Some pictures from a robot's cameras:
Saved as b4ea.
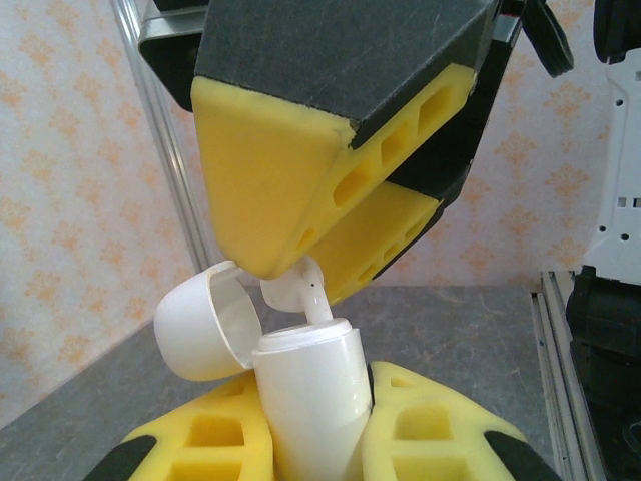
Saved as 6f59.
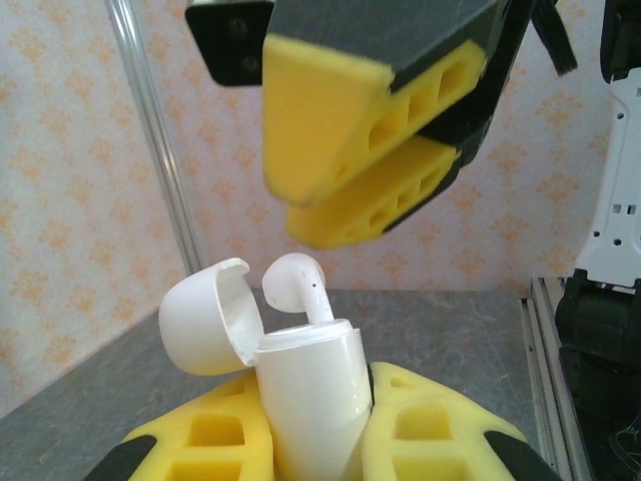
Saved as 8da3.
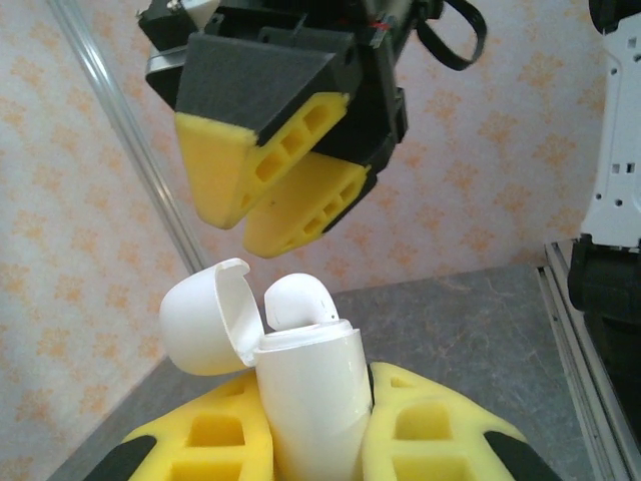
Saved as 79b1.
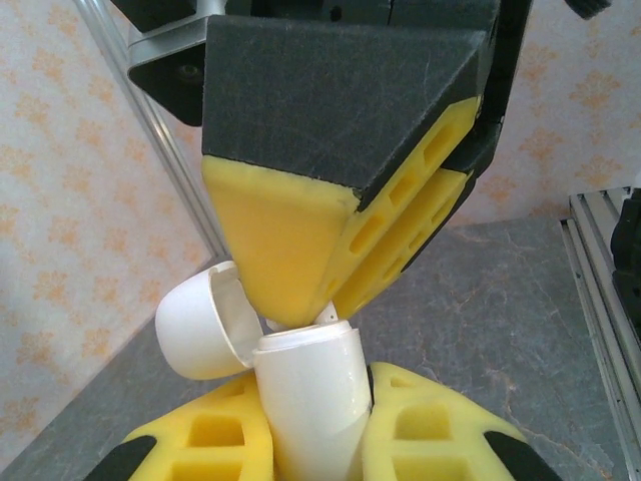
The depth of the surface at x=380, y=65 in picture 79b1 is 6.8 cm.
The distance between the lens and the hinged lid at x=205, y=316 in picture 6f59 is 6.7 cm.
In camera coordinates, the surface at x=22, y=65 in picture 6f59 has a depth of 64.1 cm.
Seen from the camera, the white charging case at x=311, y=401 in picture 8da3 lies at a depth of 6.4 cm.
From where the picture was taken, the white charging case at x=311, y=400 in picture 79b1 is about 6.5 cm away.
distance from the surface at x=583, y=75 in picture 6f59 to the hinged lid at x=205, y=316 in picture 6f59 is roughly 70.1 cm
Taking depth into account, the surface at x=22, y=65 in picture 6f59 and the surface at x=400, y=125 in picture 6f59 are 78.4 cm apart.
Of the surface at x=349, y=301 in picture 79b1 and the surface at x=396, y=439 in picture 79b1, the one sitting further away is the surface at x=349, y=301 in picture 79b1.
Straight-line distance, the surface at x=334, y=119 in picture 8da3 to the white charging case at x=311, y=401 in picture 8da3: 10.1 cm.
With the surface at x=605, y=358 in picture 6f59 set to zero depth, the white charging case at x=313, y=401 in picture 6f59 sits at -29.2 cm.
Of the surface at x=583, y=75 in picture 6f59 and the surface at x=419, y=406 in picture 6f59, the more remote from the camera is the surface at x=583, y=75 in picture 6f59.
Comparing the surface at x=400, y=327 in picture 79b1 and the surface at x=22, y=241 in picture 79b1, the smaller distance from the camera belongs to the surface at x=400, y=327 in picture 79b1.
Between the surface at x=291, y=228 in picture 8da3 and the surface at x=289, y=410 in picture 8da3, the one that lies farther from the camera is the surface at x=291, y=228 in picture 8da3.
